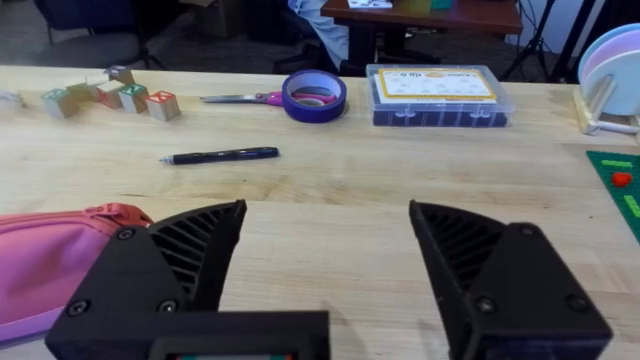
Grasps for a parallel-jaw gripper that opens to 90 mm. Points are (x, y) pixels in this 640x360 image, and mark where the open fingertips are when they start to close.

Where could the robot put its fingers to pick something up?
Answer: [[148, 121], [181, 102]]

